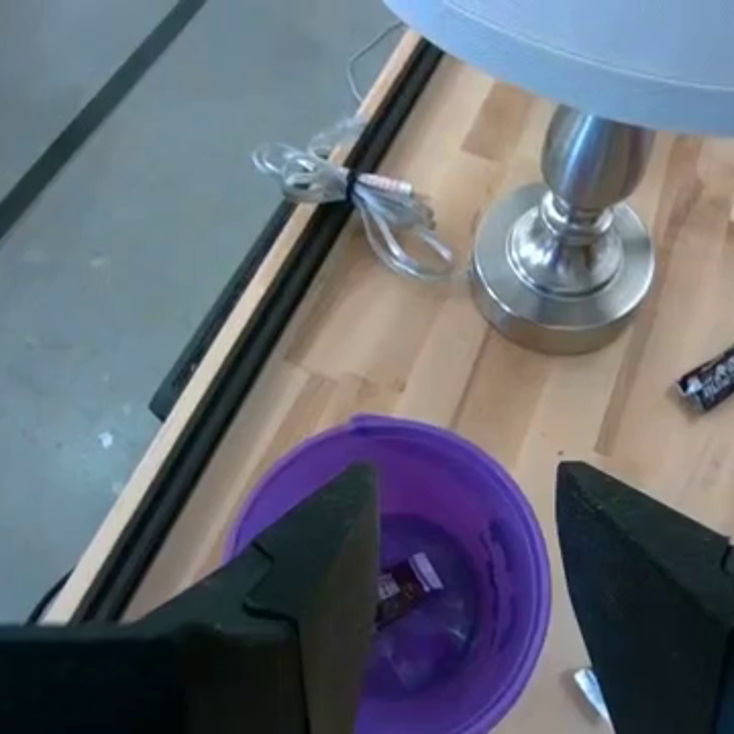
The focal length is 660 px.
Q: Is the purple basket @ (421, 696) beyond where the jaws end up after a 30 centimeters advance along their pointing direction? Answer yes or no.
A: No
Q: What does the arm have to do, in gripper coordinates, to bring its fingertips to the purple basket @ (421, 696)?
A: Left 0.6 centimeters, down 23.3 centimeters, forward 18.1 centimeters
